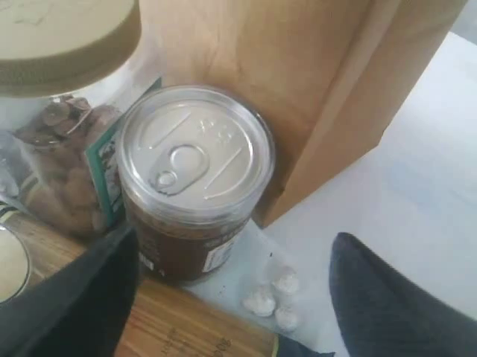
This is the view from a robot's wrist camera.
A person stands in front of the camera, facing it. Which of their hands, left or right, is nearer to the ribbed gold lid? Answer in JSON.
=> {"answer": "right"}
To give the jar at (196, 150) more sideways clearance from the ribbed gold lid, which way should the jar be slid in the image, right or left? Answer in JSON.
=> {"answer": "right"}
